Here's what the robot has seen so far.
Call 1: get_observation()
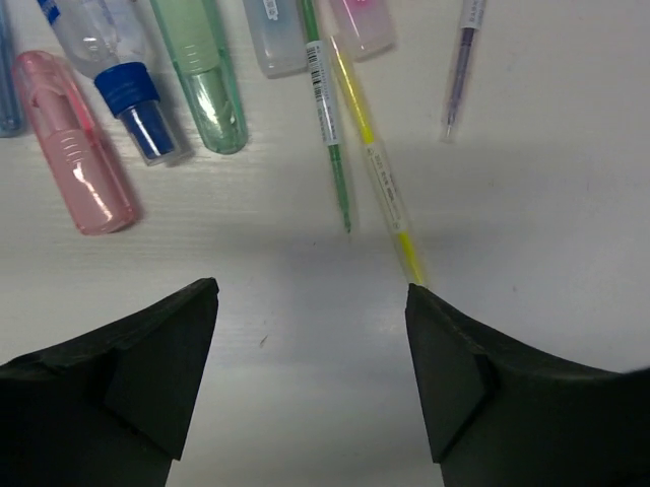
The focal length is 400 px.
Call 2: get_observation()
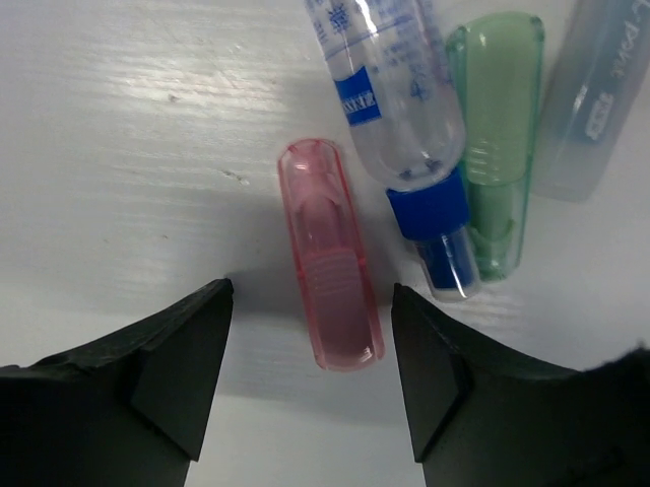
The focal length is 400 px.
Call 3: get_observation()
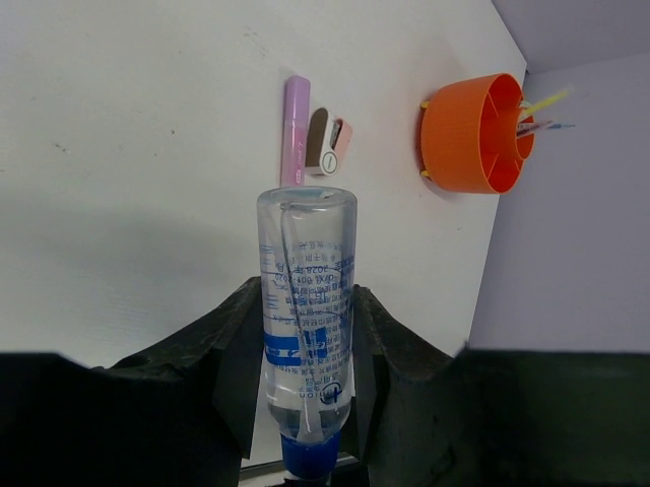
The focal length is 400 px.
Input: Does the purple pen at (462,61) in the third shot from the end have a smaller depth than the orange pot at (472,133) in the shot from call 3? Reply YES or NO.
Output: YES
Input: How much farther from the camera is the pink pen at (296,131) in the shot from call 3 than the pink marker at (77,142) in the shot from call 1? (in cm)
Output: 18.6cm
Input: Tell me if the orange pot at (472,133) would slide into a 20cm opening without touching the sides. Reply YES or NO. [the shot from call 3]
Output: YES
